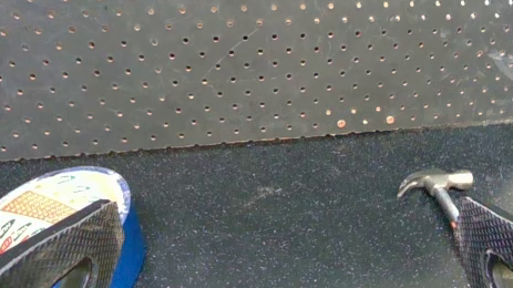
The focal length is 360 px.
Left/right direction to push the tape roll at (55, 194) to the small hammer at (438, 180): right.
The way the pegboard at (208, 17) must go, vertically in the frame, to land at the small hammer at (438, 180) is down.
In image coordinates, the gripper lies on the following side of the pegboard at (208, 17): right.
The answer for where the tape roll at (55, 194) is vertically in the image relative to the pegboard at (208, 17) is down.
